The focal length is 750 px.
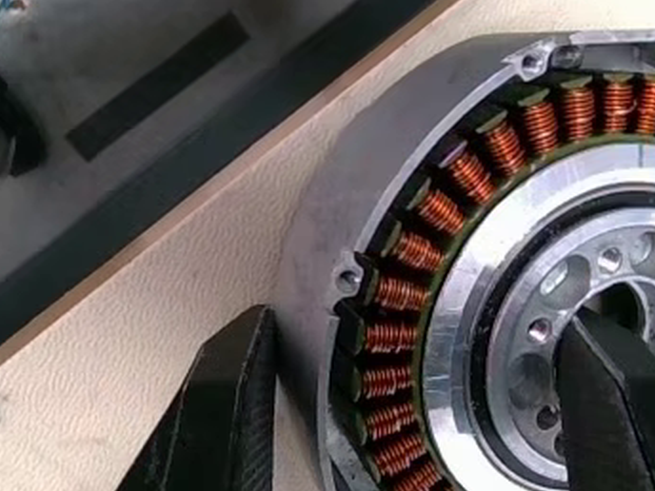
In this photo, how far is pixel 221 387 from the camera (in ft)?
0.26

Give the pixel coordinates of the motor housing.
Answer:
[629,318]

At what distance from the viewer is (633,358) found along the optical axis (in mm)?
84

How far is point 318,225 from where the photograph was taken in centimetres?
10.2

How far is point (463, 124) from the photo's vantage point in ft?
0.30

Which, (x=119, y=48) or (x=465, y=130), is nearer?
(x=465, y=130)

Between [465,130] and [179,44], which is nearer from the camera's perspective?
[465,130]

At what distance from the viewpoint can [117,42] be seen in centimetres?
78.5

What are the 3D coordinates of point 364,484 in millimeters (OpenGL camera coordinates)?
(5, -34, -109)

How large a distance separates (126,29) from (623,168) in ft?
2.51

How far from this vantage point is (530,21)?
0.12 m

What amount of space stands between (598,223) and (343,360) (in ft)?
0.12

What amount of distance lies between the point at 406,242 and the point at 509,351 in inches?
0.82

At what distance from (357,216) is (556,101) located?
2.9 cm

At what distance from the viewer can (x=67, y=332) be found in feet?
0.35

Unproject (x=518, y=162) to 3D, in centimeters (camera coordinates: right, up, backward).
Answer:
(2.3, 1.0, -9.0)

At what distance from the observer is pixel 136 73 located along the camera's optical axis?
2.619ft

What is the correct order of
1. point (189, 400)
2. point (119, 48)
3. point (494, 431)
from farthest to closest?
point (119, 48) → point (494, 431) → point (189, 400)
